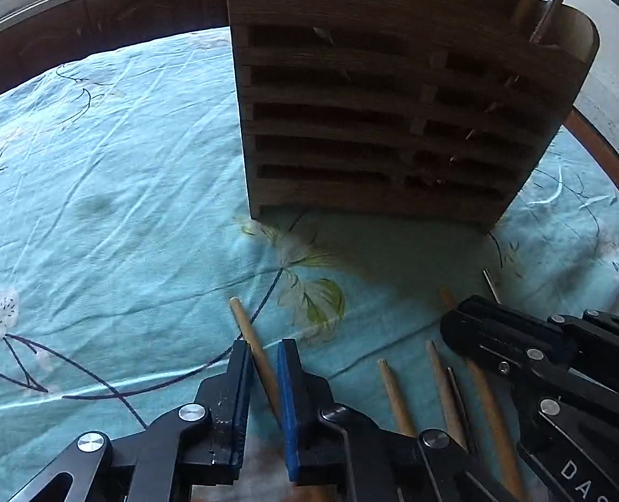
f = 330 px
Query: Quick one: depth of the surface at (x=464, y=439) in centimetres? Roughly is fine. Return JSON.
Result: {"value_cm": 11}
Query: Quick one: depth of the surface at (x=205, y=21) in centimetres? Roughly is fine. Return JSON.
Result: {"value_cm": 82}
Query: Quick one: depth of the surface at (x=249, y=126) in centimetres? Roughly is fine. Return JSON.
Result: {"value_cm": 12}
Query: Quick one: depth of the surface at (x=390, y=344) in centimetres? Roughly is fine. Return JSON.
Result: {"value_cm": 13}
